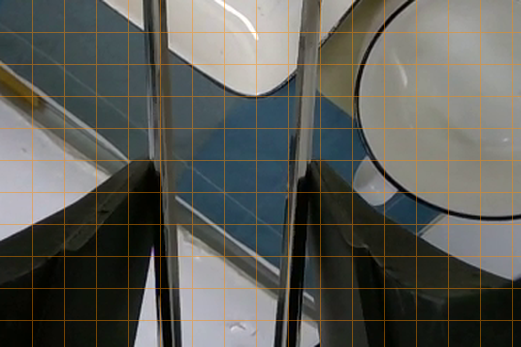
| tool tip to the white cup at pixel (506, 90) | 15.4 cm |
